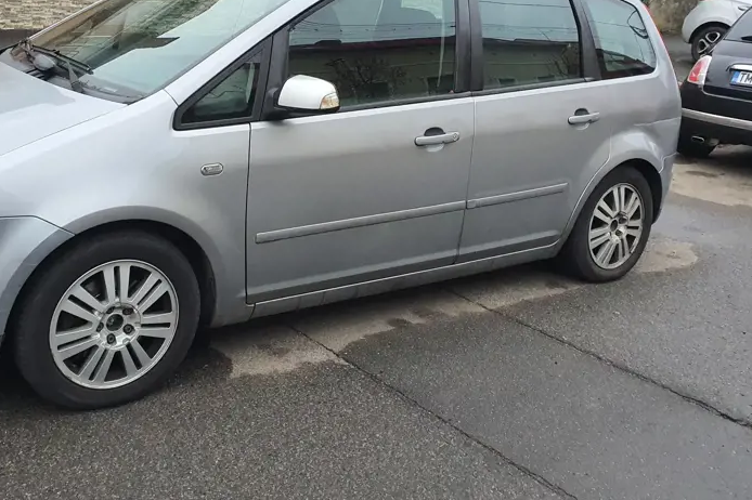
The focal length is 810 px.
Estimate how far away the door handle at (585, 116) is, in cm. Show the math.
Opposite edges: (567, 118), (599, 118)
Physical span ≈ 14.6 cm
Apparent span = 599 - 567 = 32 px
Distance from the camera = focal length * physical span / apparent span = 810 * 14.6 / 32 = 369.6 cm
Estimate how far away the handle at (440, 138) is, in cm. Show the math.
Opposite edges: (414, 141), (460, 137)
Physical span ≈ 18.1 cm
Apparent span = sqrt((460 - 414)^2 + (141 - 137)^2) = 46 px
Distance from the camera = focal length * physical span / apparent span = 810 * 18.1 / 46 = 318.7 cm
